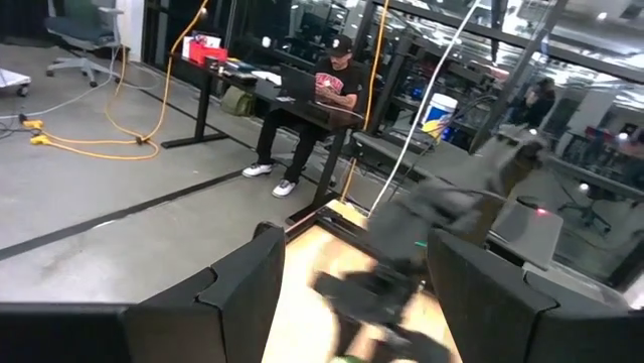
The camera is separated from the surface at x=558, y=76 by 3.02 meters.
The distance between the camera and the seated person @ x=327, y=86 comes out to 2.70 meters.
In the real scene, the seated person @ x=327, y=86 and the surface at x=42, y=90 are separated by 2.75 meters, point to point.
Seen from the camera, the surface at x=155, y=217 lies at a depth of 2.04 meters.
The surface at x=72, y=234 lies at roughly 1.72 meters from the camera.
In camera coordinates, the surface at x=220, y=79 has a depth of 2.39 meters.
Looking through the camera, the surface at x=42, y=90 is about 3.08 meters away.
